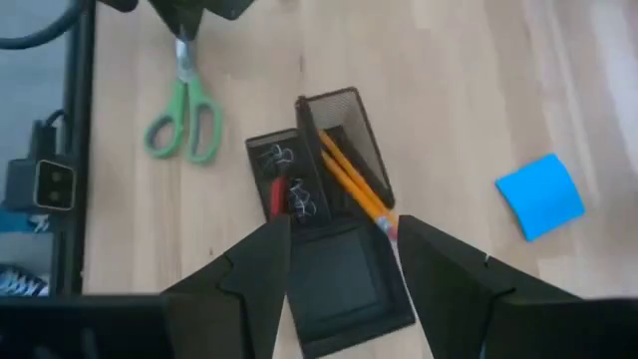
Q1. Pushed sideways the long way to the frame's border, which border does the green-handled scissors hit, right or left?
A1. right

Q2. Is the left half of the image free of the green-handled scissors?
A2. no

